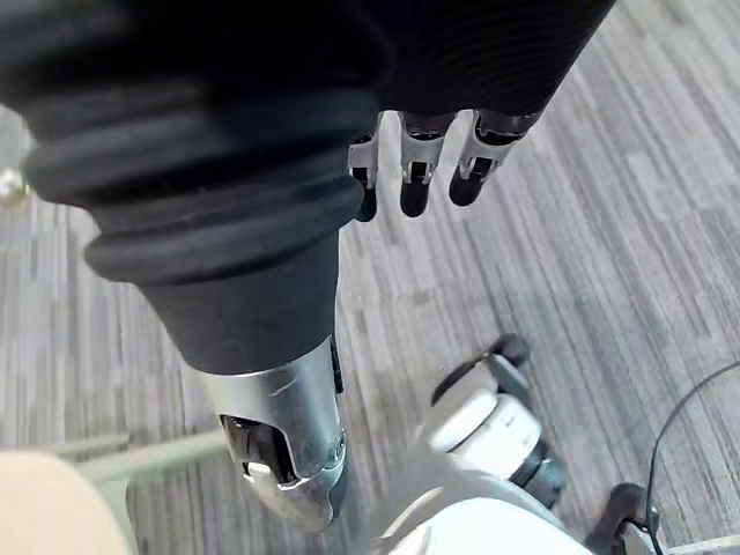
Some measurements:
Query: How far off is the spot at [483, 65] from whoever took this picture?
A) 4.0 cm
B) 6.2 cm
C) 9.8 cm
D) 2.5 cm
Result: B) 6.2 cm
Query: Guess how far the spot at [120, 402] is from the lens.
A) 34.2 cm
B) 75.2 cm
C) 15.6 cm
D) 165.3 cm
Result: B) 75.2 cm
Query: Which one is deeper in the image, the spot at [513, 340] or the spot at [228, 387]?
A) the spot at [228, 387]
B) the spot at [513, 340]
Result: B) the spot at [513, 340]
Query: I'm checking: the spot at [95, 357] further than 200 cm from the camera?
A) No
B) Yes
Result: A) No
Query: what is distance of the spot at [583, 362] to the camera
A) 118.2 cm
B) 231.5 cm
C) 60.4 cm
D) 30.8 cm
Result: C) 60.4 cm
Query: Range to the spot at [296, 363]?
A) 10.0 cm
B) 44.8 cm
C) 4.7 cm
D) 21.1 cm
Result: A) 10.0 cm
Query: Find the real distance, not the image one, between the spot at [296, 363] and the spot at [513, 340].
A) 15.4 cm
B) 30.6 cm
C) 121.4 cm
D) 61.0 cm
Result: D) 61.0 cm
